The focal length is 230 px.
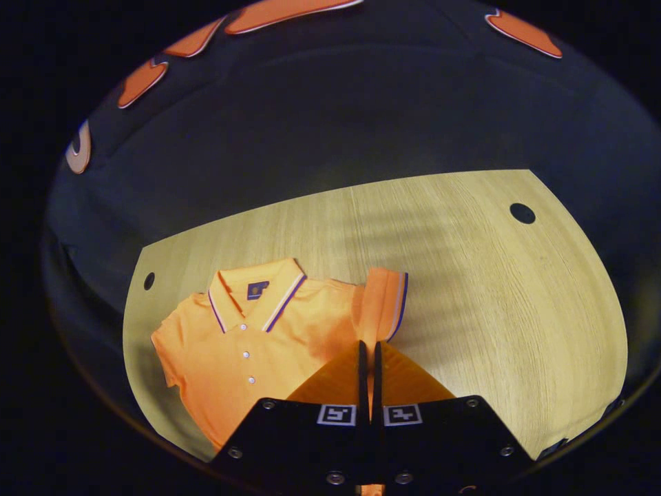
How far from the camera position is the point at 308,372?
0.728 ft

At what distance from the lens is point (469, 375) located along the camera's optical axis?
17.3 cm

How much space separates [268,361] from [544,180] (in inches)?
25.95

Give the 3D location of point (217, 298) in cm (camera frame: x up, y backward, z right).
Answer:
(-8.8, -31.2, -18.2)

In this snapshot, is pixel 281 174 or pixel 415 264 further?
pixel 281 174

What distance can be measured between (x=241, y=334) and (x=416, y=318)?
23.7 cm

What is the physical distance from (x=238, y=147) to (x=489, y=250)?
16.48 inches

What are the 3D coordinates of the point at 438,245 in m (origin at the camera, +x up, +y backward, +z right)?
(0.005, -0.288, 0.152)

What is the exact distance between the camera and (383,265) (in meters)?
0.29

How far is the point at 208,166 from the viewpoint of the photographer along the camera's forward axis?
31.6 centimetres

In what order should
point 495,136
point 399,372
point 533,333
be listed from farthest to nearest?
point 495,136
point 533,333
point 399,372

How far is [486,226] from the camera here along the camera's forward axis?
282 mm

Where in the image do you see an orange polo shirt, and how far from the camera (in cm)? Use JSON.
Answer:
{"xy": [254, 344], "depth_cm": 26.0}

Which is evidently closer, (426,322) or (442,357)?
(442,357)

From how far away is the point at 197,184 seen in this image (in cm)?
34.9

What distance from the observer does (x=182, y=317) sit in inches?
12.22

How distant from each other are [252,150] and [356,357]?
34.0cm

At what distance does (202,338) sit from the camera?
283 millimetres

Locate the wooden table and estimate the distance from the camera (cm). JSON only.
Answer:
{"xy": [509, 310], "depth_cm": 20.1}
